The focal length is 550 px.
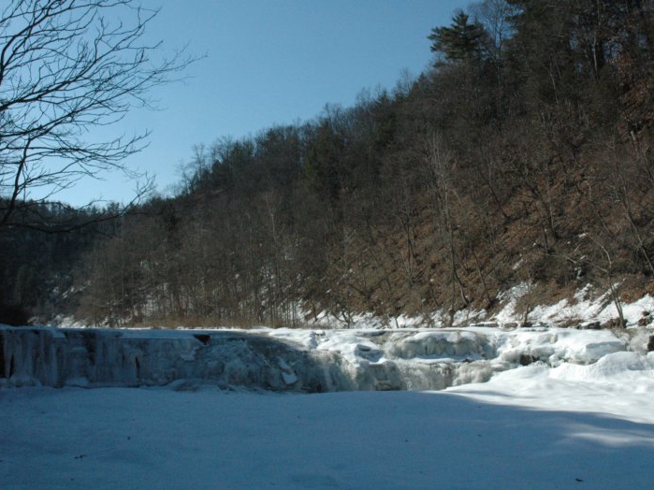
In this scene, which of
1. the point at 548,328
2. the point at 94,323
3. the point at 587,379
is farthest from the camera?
the point at 94,323

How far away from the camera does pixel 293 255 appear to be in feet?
119

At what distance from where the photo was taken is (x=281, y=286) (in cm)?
3771

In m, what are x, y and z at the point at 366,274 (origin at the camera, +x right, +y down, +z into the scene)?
(2.50, 1.87, 35.26)

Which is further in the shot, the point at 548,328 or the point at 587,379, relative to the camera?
the point at 548,328

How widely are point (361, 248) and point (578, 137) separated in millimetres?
15038

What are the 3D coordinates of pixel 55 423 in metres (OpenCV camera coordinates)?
(-4.09, 2.69, 8.41)

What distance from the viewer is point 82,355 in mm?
13993

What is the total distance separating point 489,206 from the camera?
102ft

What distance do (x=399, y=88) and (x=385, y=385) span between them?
4709 cm

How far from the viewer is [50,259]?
71.7 meters

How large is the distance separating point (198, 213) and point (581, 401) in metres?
57.0

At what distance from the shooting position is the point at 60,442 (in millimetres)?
7120

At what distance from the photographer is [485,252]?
28.6m

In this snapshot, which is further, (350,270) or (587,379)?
(350,270)

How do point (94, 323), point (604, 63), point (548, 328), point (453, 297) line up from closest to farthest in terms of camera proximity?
point (548, 328) < point (453, 297) < point (604, 63) < point (94, 323)

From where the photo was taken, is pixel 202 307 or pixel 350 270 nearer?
pixel 350 270

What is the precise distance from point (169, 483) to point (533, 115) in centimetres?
3209

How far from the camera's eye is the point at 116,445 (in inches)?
269

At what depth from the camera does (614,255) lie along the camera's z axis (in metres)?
20.7

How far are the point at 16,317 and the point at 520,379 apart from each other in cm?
1845

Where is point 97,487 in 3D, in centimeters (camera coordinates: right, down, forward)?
(-210, 223, 511)

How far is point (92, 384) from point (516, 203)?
2356 cm
